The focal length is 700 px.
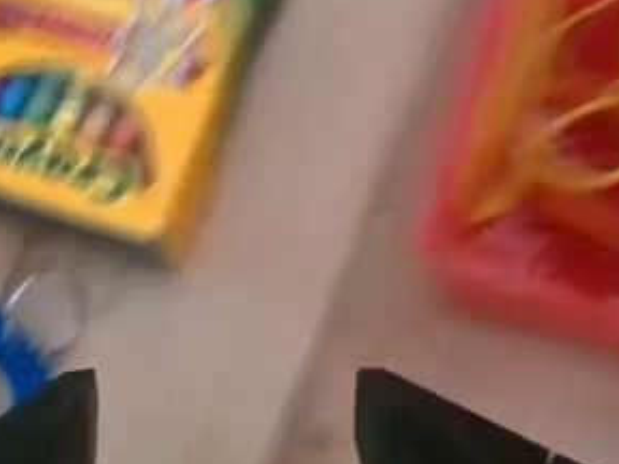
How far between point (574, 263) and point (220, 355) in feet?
0.28

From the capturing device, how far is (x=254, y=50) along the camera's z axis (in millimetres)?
191

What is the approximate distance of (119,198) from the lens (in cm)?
15.3

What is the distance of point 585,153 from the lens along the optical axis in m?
0.18

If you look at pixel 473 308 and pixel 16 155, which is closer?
pixel 16 155

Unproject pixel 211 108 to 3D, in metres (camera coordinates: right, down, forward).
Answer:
(-0.023, -0.029, 0.162)

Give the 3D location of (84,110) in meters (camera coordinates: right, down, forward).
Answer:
(-0.053, -0.029, 0.161)

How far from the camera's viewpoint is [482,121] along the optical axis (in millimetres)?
163

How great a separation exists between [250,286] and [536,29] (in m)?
0.09

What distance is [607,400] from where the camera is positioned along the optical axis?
171 mm

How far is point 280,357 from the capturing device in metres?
0.17

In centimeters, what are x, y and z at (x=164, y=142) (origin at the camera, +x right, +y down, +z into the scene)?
(-3.4, -2.0, 15.8)

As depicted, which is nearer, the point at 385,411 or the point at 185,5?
the point at 385,411

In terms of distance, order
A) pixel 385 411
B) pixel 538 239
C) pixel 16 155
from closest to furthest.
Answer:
pixel 385 411 → pixel 16 155 → pixel 538 239

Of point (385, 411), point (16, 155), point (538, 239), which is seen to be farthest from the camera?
point (538, 239)

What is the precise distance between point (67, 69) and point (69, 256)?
47 millimetres

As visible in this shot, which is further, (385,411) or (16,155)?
(16,155)

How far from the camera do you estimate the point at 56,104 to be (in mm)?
161

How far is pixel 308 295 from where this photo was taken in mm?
176

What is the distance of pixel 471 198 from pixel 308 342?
50 mm

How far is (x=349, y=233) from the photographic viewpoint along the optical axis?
182 millimetres

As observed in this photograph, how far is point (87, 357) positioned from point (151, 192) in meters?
0.05

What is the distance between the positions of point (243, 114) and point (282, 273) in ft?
0.15
